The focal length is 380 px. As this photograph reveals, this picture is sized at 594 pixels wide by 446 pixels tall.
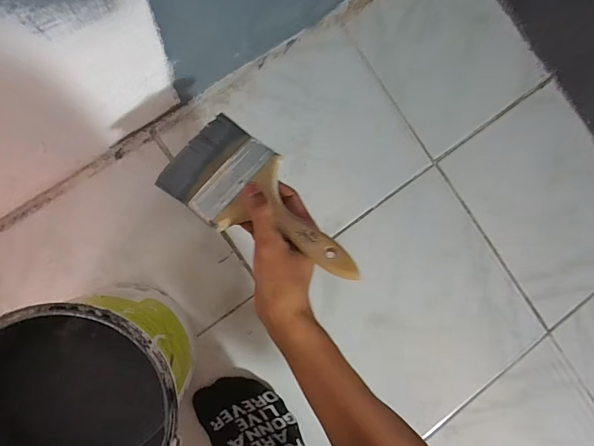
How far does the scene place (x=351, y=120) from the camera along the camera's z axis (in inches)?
20.33

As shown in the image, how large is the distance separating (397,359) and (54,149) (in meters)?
0.49

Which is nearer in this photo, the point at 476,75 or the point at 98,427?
the point at 98,427

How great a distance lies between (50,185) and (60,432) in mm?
278

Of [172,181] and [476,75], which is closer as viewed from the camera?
[172,181]

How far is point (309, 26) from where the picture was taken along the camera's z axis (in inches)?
20.49

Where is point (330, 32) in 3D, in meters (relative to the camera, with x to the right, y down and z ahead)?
(0.046, -0.266, 0.529)

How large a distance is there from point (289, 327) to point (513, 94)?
0.51 m

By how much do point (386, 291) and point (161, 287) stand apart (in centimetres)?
29.7

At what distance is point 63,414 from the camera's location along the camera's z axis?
40.4 cm

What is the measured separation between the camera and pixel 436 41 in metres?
0.55

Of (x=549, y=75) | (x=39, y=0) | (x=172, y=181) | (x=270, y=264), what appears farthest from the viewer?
(x=549, y=75)

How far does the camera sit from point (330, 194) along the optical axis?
517 mm

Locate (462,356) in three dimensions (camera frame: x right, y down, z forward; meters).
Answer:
(0.233, 0.188, 0.533)

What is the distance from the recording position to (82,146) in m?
0.43

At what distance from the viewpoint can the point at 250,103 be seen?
0.51 m

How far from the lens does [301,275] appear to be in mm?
339

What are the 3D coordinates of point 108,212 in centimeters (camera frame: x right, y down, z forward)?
(-24.1, -1.3, 48.3)

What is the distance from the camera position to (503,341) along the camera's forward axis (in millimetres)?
543

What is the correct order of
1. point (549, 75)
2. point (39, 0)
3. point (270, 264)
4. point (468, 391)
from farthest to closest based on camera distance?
point (549, 75)
point (468, 391)
point (270, 264)
point (39, 0)

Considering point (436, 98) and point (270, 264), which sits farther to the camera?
point (436, 98)

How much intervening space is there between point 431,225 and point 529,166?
0.20m

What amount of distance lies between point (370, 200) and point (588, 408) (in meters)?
0.46
